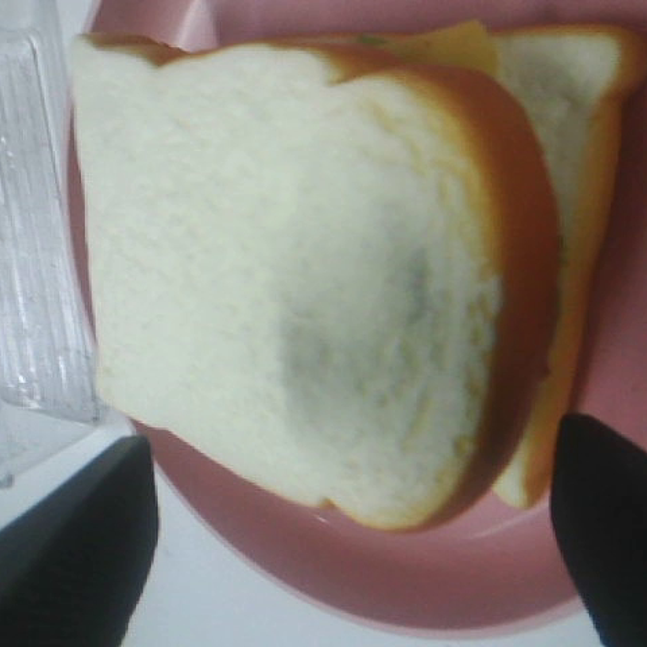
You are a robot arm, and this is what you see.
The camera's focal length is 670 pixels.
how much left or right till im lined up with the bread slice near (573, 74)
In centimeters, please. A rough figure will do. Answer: From here, 5 cm to the right.
